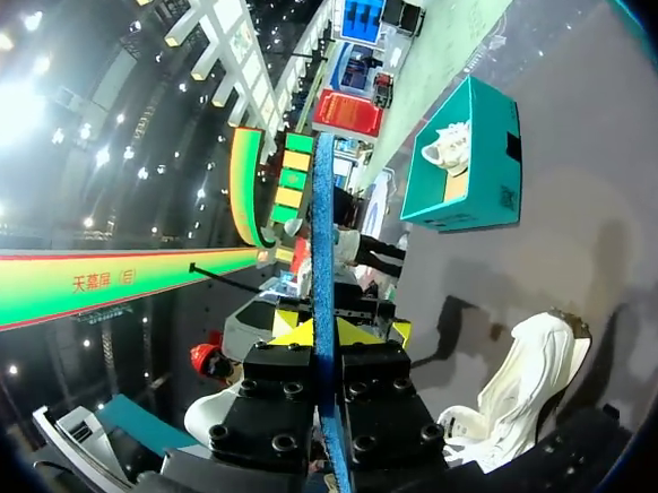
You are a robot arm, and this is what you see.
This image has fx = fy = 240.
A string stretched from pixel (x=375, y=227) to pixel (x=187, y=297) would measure six hundred forty centimetres.
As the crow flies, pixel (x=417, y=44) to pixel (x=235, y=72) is five hundred eleven centimetres.
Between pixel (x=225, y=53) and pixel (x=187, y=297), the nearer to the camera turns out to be pixel (x=225, y=53).
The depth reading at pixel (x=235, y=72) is five hundred twenty-six centimetres.
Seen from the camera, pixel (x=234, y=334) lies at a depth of five hundred five centimetres.
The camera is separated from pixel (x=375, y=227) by five hundred ten centimetres.
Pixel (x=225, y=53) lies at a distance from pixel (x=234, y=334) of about seven hundred forty-five centimetres.
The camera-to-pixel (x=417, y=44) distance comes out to three hundred ninety-six centimetres.
